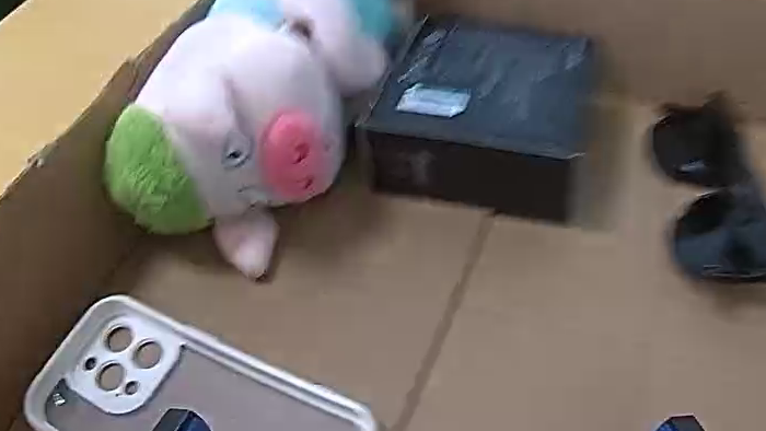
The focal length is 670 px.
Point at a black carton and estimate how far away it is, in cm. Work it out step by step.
Position in the image: (488, 114)
Opposite edges: (376, 98), (594, 135)
Size in pixels = sqrt((594 - 376)^2 + (135 - 98)^2) = 221 px
Physical size ≈ 10.5 cm
Depth = focal length * physical size / size in pixels = 670 * 10.5 / 221 = 31.8 cm
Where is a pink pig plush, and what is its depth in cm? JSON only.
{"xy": [248, 111], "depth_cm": 27.5}
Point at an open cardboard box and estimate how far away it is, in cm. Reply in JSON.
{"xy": [753, 23], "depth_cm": 32.5}
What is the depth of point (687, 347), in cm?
26.7
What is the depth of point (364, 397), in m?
0.264
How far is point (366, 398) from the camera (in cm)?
26.4
